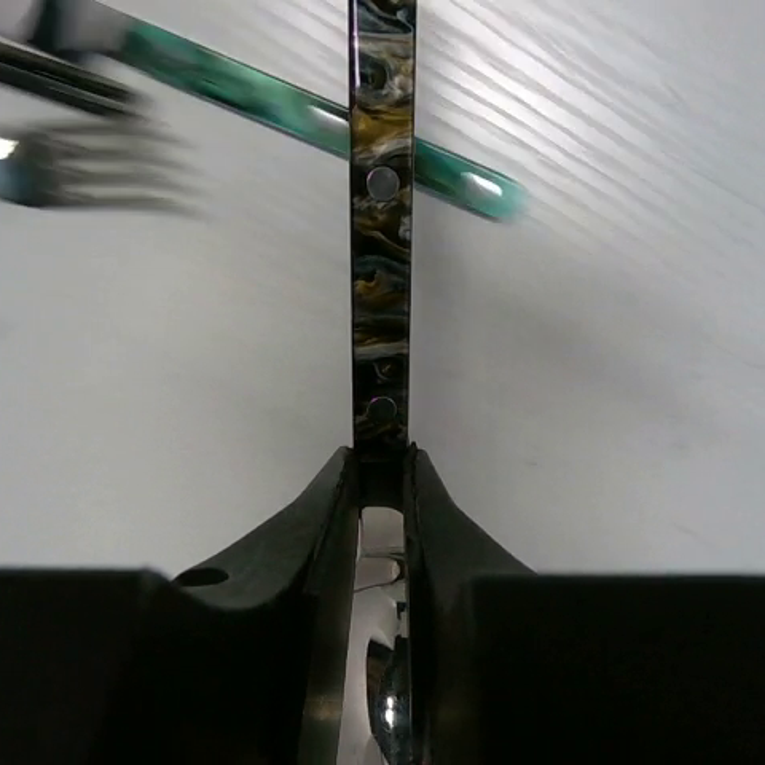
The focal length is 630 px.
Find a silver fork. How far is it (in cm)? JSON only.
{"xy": [96, 163], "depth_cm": 18.3}
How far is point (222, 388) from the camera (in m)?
0.205
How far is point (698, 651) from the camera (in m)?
0.032
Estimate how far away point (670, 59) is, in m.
0.166
